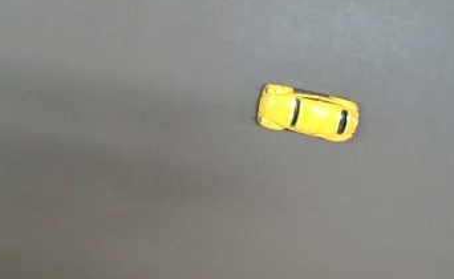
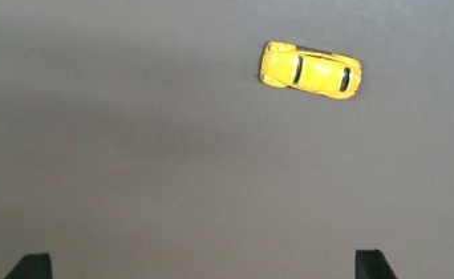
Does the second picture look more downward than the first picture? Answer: Yes
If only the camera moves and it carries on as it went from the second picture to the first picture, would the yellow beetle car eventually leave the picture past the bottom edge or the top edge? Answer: The bottom edge
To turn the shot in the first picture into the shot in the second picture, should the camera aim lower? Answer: Yes
